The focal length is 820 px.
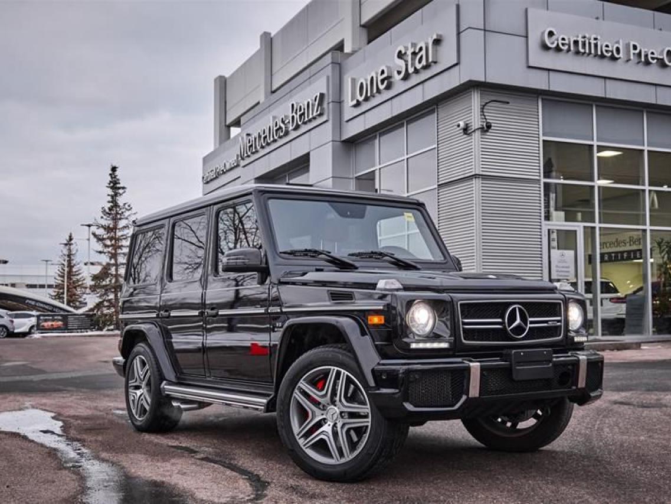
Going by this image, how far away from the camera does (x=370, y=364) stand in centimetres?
467

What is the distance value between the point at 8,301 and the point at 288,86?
60.7 meters

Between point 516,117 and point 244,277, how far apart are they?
46.6ft

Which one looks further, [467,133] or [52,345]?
[52,345]

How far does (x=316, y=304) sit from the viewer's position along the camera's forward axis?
17.2ft

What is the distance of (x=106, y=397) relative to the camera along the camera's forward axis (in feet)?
34.5

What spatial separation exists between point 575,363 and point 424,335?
1.09 m

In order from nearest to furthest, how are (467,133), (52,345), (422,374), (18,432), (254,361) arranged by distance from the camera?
(422,374) < (254,361) < (18,432) < (467,133) < (52,345)

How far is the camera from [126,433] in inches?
287

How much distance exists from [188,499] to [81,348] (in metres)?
20.1

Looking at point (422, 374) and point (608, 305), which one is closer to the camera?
point (422, 374)

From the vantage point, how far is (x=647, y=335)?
20411mm

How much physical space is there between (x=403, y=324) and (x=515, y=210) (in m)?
14.7

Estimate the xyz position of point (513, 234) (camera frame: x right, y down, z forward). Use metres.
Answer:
(4.10, -0.39, 18.79)

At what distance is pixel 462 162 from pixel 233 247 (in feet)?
43.8

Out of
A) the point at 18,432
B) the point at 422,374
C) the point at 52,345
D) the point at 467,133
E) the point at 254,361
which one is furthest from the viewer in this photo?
the point at 52,345

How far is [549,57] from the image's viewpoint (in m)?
18.9

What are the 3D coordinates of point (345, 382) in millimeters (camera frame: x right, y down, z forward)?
(60, 784, 4910)

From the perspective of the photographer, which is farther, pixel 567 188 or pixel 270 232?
pixel 567 188

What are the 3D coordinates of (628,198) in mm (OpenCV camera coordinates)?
(7394, -1357, 20601)

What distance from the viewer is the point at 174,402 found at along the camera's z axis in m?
6.98

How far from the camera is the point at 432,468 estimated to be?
17.8ft

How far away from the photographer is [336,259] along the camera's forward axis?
5906mm
